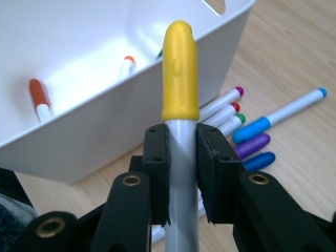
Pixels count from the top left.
The yellow marker at pixel column 180, row 73: how wide?
15 mm
